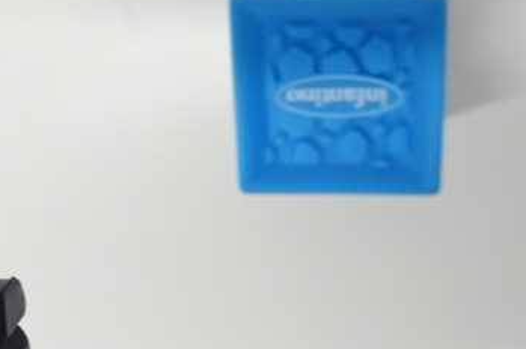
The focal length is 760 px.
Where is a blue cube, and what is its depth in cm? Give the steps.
Pixel: (338, 45)
Opposite edges: (235, 79), (443, 79)
Size in the image = 443 - 235 = 208 px
Physical size ≈ 5.3 cm
Depth = focal length * physical size / size in the image = 760 * 5.3 / 208 = 19.4 cm
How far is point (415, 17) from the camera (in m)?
0.188
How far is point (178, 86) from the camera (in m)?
0.246
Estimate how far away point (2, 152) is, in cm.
25.4
